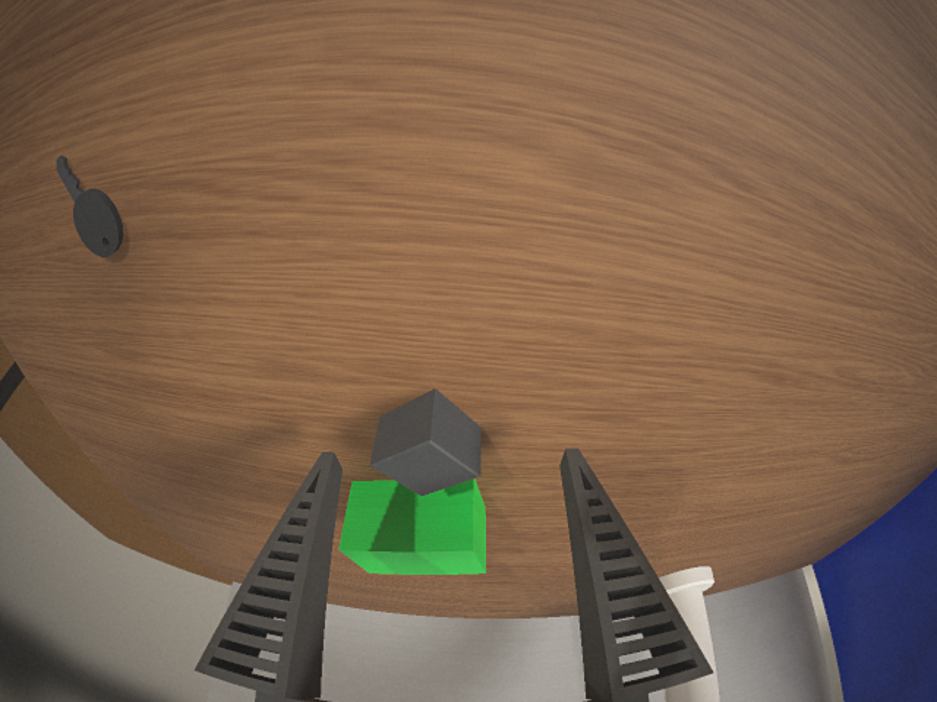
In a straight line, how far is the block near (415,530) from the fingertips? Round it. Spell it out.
two inches
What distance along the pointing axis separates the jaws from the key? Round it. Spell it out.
one inch
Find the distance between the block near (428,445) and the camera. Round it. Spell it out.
five inches
